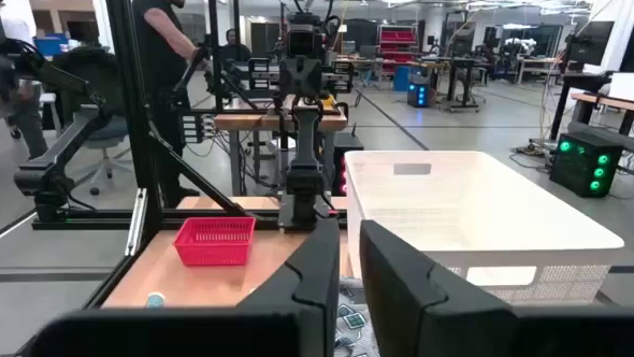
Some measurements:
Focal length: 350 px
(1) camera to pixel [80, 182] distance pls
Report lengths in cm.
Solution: Depth: 312.4 cm.
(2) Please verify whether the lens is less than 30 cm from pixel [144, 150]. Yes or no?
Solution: No.
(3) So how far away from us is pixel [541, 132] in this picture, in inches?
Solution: That's 160.0 in.
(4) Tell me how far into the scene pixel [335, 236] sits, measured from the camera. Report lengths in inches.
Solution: It's 3.6 in away.
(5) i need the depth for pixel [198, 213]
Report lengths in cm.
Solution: It's 87.2 cm away.
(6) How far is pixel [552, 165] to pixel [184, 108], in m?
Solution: Roughly 3.241 m in a straight line.
